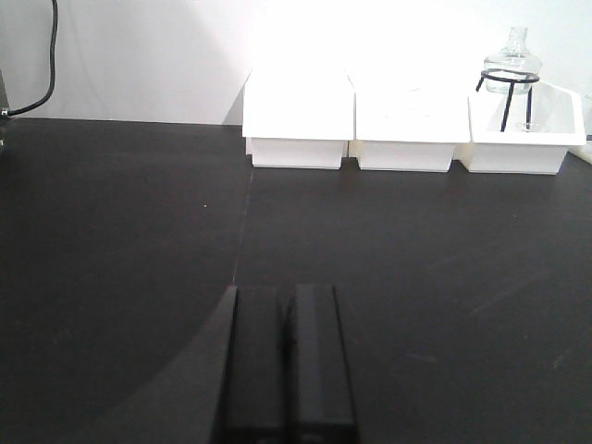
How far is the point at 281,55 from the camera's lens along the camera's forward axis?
80.3 cm

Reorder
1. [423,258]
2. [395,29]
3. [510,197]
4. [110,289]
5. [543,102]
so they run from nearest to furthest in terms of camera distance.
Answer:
[110,289] → [423,258] → [510,197] → [543,102] → [395,29]

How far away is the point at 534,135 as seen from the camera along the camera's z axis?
63.6 centimetres

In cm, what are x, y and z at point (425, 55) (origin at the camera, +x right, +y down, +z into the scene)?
(24.8, -25.6, 80.3)

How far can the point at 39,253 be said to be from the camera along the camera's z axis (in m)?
0.45

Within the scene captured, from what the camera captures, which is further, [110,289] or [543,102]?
[543,102]

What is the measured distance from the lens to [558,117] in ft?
2.25

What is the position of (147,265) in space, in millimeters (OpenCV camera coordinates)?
(-131, 61, 440)

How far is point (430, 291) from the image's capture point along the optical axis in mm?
414

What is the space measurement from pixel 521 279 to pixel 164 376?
1.426ft

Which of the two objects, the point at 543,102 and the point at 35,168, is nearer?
the point at 35,168

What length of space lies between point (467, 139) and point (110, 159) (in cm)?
51.4

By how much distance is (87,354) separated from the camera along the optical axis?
33.6cm

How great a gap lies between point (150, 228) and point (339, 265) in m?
0.21

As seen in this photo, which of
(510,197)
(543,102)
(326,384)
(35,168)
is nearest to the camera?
(326,384)

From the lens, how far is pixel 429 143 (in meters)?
0.64

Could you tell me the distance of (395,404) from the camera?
74 mm

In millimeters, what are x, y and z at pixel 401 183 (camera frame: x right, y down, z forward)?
(163, -24, 633)

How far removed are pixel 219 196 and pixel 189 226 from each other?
8.3 cm

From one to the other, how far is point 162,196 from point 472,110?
44.0 cm

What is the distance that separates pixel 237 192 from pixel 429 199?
24.8 cm

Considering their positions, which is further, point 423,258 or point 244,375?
point 423,258

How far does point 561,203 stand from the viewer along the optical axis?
1.927ft
